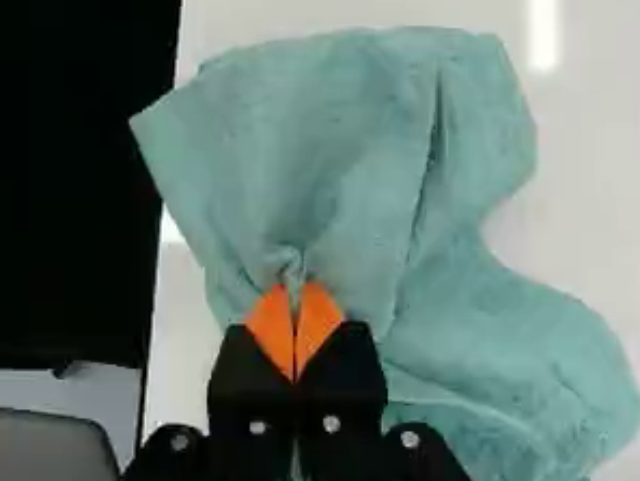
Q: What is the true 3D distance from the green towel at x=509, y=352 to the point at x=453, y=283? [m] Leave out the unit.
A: 0.032
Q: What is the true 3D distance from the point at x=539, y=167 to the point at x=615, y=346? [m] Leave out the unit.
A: 0.083
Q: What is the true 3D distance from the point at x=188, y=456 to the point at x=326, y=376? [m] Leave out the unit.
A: 0.038
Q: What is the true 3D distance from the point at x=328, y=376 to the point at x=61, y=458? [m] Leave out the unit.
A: 0.146
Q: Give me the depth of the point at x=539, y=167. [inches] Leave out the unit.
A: 9.5
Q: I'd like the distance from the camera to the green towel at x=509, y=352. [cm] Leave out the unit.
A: 19.9
